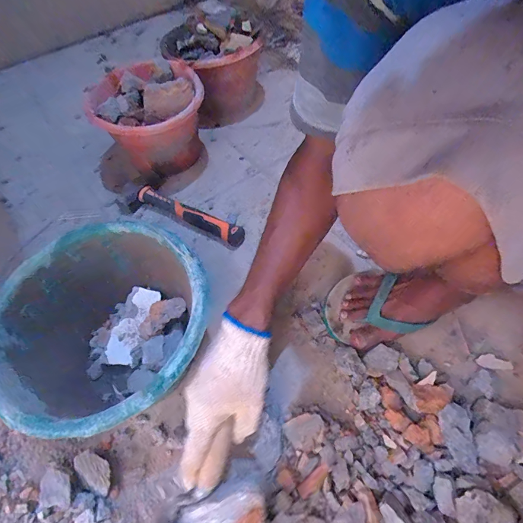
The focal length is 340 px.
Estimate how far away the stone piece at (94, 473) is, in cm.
42.6
